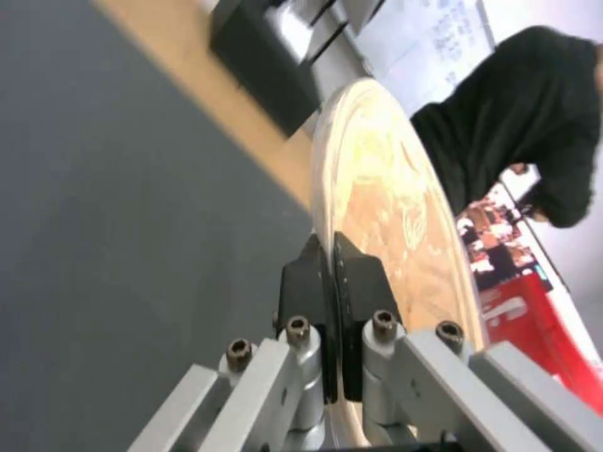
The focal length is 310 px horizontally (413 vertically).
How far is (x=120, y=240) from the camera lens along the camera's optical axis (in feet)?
0.799

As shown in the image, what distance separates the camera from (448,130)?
3.470 feet

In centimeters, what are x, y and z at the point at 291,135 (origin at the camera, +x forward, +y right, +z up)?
(61.3, -1.8, 14.1)

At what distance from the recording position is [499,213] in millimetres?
1567

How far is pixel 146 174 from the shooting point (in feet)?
0.964

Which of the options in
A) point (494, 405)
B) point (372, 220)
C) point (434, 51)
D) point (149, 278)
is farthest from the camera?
point (434, 51)

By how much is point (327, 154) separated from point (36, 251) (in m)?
0.191

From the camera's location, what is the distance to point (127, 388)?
0.204 meters

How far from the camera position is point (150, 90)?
0.349m

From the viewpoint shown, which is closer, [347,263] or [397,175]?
[347,263]

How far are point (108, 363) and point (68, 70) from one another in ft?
0.667

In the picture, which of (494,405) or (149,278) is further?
(149,278)

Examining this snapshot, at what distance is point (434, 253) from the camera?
214 millimetres

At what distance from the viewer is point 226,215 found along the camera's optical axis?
36.6 cm

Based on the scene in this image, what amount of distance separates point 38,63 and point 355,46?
8.626 ft

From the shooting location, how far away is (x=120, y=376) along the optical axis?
203 mm

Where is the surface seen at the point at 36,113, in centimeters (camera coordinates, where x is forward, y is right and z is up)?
(23.2, -20.1, 6.7)

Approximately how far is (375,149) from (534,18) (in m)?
3.138

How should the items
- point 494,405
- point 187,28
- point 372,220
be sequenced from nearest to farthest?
point 494,405
point 372,220
point 187,28

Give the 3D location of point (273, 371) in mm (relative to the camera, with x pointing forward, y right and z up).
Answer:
(82, -7, -29)

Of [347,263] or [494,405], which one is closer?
[494,405]

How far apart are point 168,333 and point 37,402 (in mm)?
87
